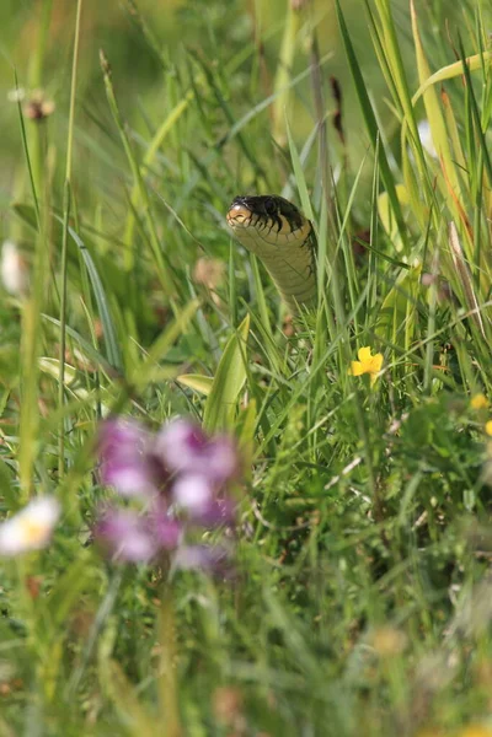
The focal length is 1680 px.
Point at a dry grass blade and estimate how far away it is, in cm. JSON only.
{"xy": [464, 276], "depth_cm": 62.4}
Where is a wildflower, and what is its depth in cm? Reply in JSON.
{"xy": [165, 491], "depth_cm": 54.3}
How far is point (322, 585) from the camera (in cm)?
51.7
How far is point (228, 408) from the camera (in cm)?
60.9
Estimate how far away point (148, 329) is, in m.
0.817
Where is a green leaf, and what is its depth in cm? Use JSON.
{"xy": [228, 382], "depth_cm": 61.2}
